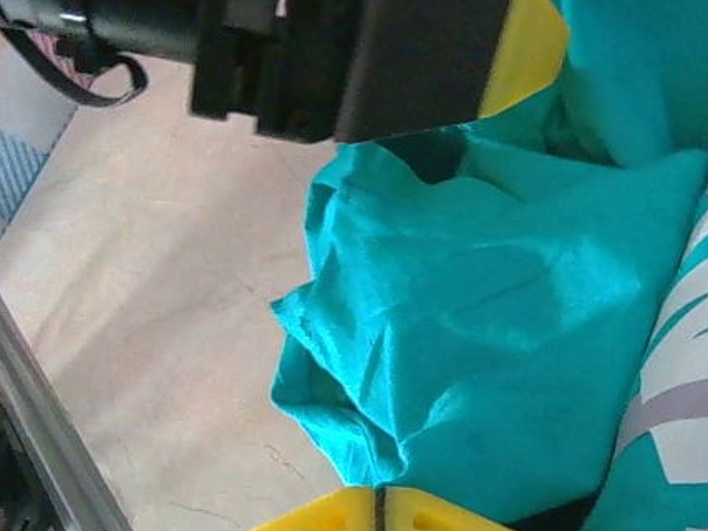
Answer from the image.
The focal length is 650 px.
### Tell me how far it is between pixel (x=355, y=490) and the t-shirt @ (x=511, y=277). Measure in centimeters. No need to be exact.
Around 9 centimetres, point to point.

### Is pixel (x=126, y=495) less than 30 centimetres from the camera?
No.

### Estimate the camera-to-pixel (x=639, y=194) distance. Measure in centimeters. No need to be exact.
Close to 16 centimetres.

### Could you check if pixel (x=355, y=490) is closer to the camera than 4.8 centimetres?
No.

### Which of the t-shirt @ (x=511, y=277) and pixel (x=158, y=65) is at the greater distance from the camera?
The farther one is pixel (x=158, y=65).

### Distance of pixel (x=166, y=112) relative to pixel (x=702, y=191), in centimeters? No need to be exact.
About 47 centimetres.

